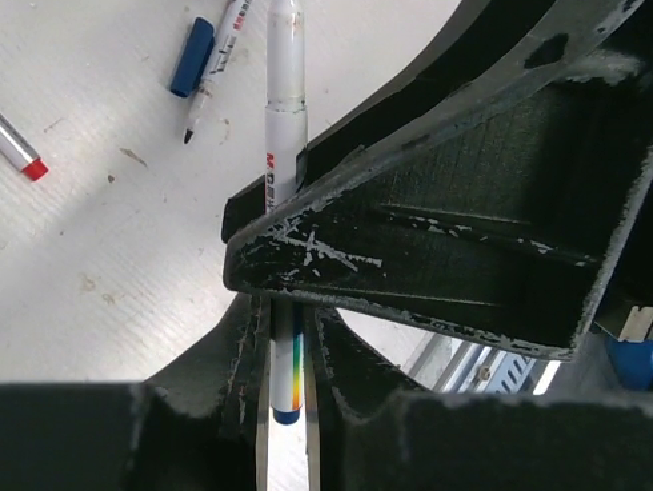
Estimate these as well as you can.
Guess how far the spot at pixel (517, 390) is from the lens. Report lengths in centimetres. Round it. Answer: 47cm
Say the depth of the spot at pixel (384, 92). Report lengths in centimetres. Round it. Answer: 14cm
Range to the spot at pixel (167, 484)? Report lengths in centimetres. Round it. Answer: 4cm
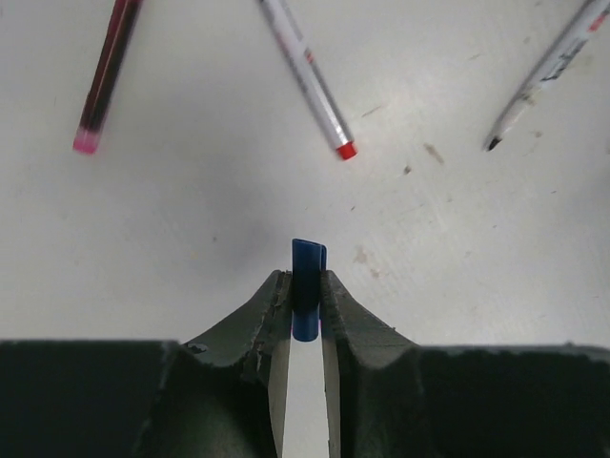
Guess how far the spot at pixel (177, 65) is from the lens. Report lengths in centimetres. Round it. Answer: 18cm
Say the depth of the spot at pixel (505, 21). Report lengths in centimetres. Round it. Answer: 18cm
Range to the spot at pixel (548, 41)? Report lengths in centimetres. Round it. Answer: 19cm
